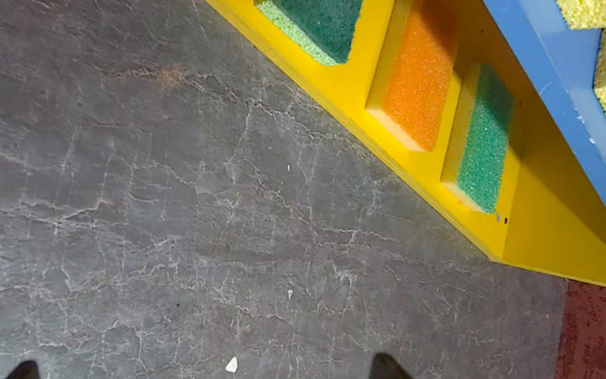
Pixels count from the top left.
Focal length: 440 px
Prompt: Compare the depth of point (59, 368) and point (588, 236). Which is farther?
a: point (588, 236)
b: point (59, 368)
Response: a

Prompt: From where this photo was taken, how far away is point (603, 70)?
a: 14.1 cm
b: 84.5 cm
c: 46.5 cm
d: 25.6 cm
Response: d

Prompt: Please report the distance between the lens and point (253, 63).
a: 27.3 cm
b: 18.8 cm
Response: a

